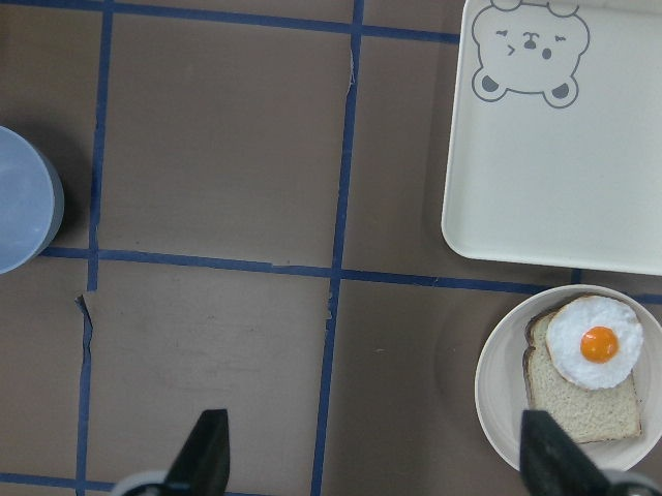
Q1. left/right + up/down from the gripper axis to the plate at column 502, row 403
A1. Right 15.4 cm, down 13.3 cm

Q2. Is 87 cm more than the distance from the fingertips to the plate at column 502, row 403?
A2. Yes

